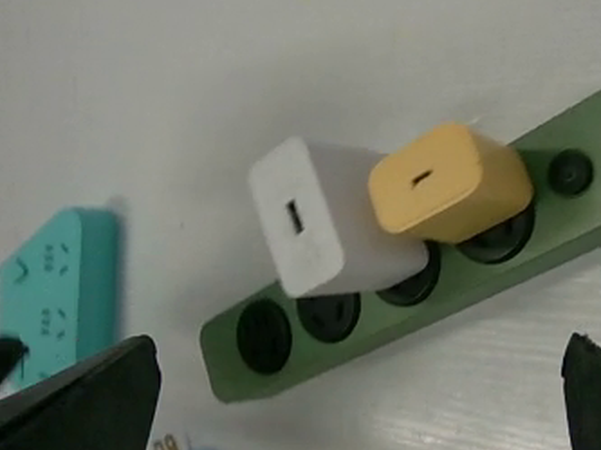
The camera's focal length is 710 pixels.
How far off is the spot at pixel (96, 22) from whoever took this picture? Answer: 52.0 centimeters.
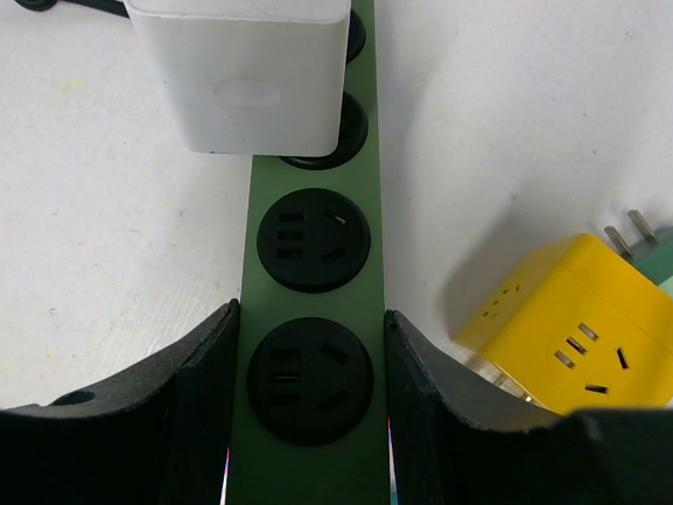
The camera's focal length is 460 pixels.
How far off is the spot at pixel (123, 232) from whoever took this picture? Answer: 23.1 centimeters.
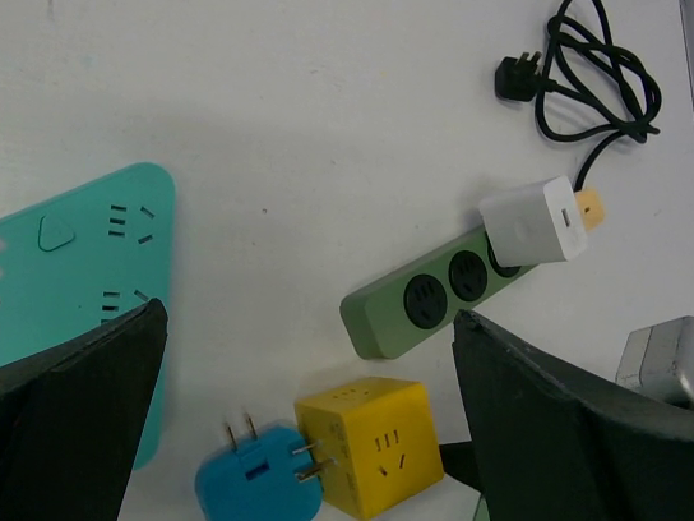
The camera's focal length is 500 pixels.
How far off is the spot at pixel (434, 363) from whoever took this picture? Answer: 37.3 centimeters.
